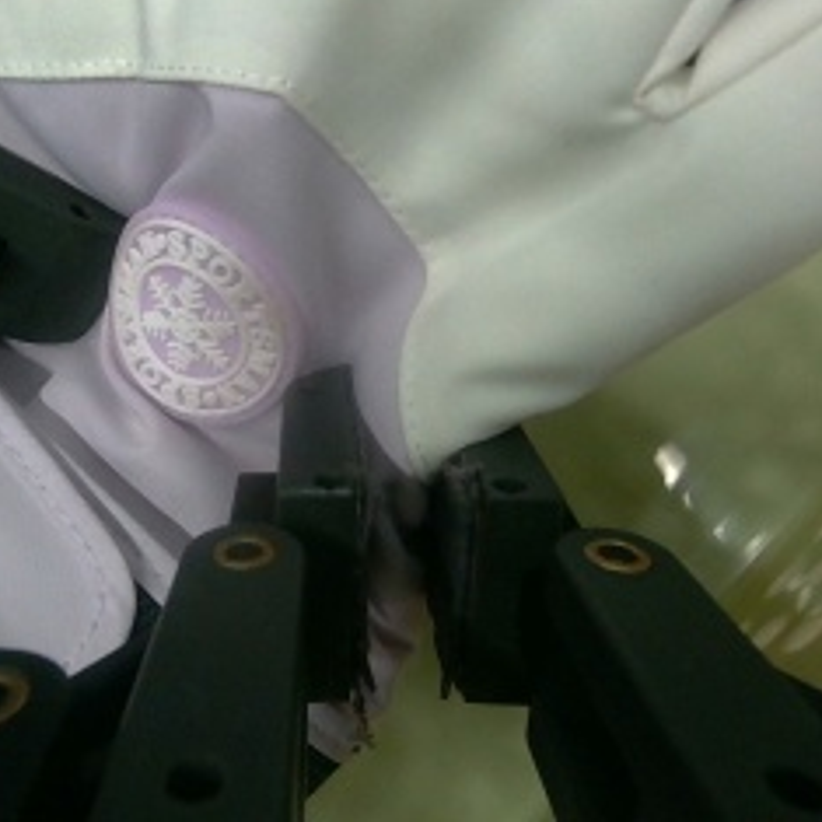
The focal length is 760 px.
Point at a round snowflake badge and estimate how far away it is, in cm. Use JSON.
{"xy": [194, 313], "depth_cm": 9.4}
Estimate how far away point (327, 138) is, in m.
0.08
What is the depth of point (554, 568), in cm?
7.3
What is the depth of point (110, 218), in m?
0.09
